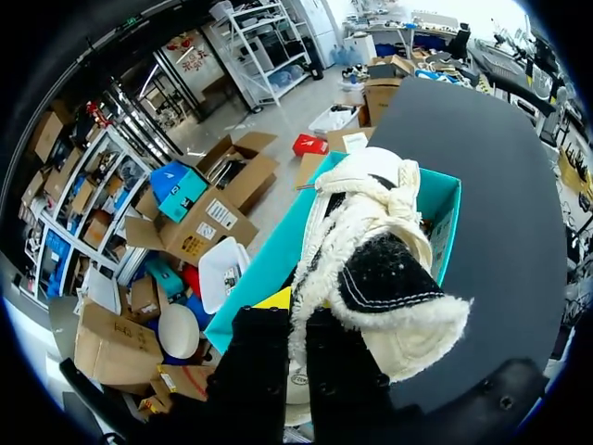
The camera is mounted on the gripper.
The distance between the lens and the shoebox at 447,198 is 0.23 m.
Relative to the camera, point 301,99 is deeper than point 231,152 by 0.83 m.
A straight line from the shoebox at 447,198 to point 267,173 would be 1.29 m long.
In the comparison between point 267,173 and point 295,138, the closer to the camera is point 267,173.
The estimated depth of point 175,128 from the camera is 2.40 m.
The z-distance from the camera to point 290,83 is 2.80 m.
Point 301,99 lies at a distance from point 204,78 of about 1.57 m.
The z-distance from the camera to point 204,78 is 2.16 m.
